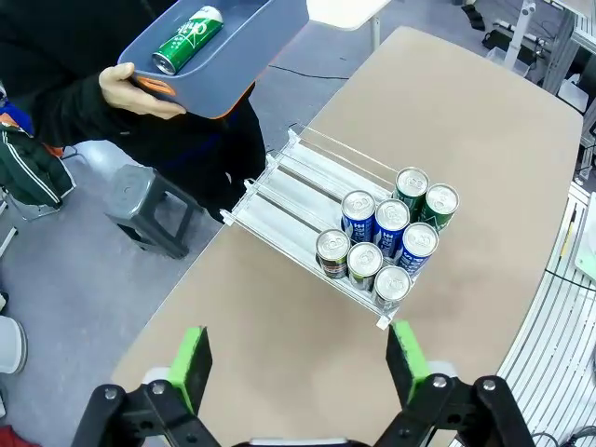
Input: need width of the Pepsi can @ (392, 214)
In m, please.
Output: Probably around 0.041 meters.
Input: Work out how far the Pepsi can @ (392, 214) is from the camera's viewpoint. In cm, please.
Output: Close to 47.7 centimeters.
